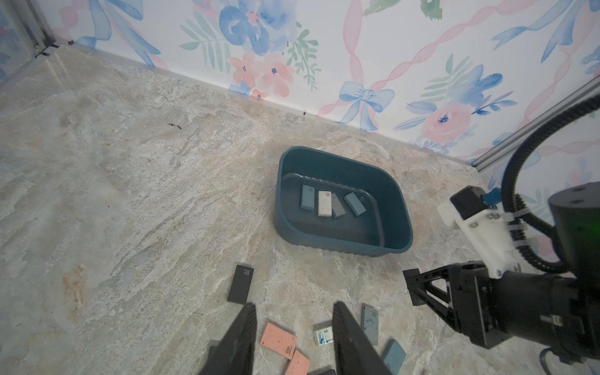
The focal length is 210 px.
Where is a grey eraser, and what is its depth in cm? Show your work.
Location: (351, 198)
Opposite edges: (347, 194), (361, 213)
Apparent size = √((361 - 347)² + (213 - 194)²) = 24 px
True size ≈ 4.5 cm
Distance from the camera = focal length × true size / apparent size = 210 × 4.5 / 24 = 39.4 cm
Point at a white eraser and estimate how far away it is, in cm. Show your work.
Location: (323, 194)
Opposite edges: (325, 191), (325, 216)
Apparent size = 216 - 191 = 25 px
True size ≈ 4.6 cm
Distance from the camera = focal length × true size / apparent size = 210 × 4.6 / 25 = 38.6 cm
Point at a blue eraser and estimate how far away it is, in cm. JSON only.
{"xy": [394, 354], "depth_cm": 30.6}
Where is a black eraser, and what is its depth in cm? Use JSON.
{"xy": [242, 276], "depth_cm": 29.0}
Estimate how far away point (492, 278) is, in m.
0.216
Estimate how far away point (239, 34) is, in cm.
42.8
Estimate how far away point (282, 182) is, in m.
0.399
